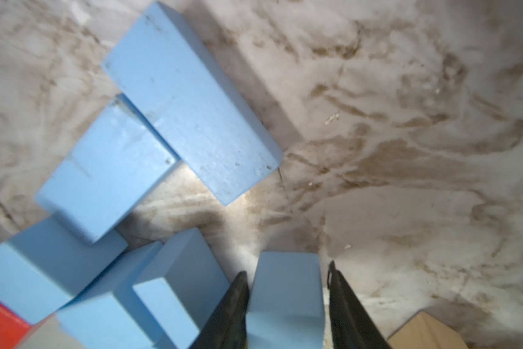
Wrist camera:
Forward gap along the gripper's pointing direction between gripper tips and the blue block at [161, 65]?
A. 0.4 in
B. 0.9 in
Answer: A. 0.4 in
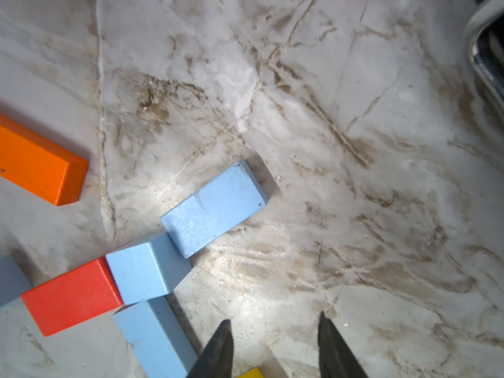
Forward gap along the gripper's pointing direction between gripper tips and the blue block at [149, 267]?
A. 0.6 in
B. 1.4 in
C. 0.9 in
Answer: B. 1.4 in
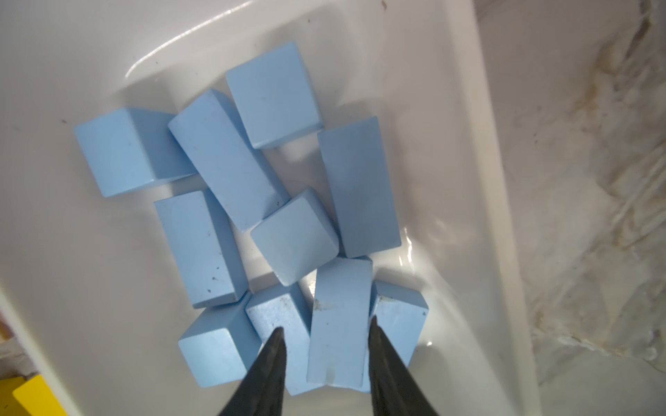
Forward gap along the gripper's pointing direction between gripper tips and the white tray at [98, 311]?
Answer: 0.3 in
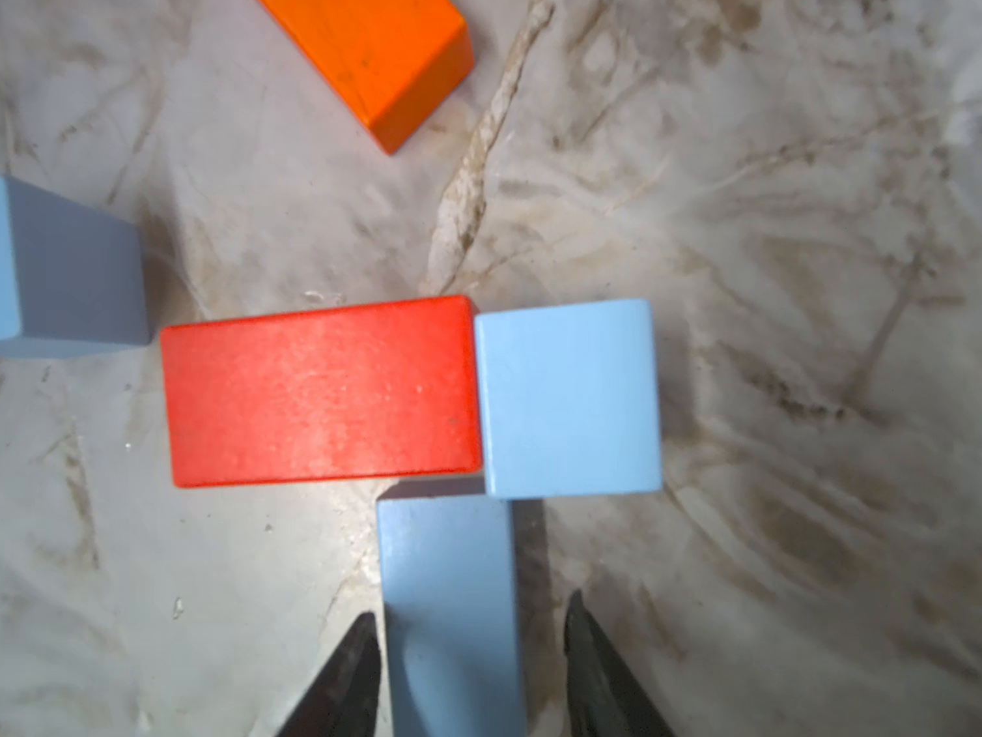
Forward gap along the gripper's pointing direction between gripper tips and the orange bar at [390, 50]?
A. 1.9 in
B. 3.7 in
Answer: A. 1.9 in
